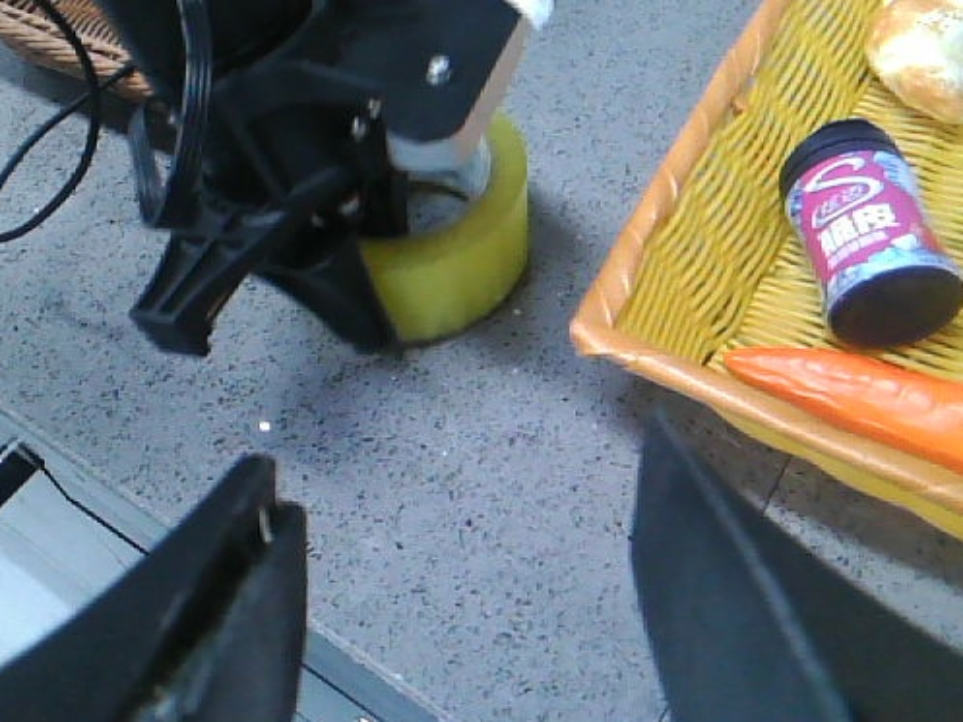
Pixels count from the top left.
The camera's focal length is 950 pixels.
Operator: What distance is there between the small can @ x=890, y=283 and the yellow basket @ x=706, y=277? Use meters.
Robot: 0.062 meters
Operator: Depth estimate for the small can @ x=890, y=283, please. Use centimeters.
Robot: 33.3 centimeters
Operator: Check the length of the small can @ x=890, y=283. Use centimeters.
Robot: 8.7 centimeters
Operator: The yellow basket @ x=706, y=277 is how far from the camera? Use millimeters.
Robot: 361 millimeters
